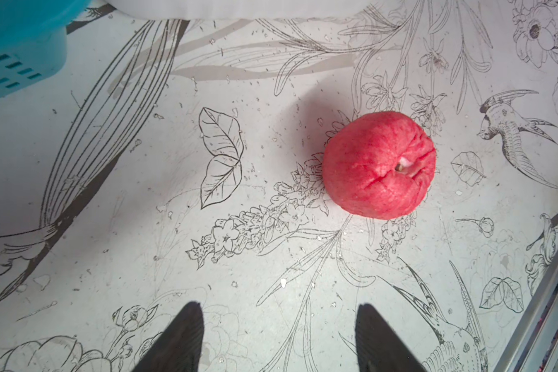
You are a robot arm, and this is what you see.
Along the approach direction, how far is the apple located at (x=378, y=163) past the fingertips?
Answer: 86 millimeters
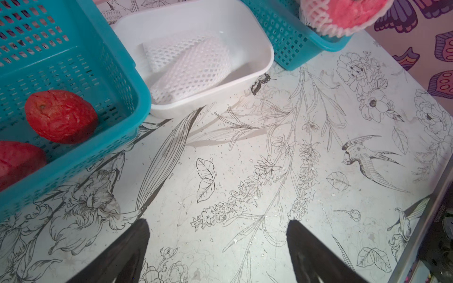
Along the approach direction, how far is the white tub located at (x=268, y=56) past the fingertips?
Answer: 244 millimeters
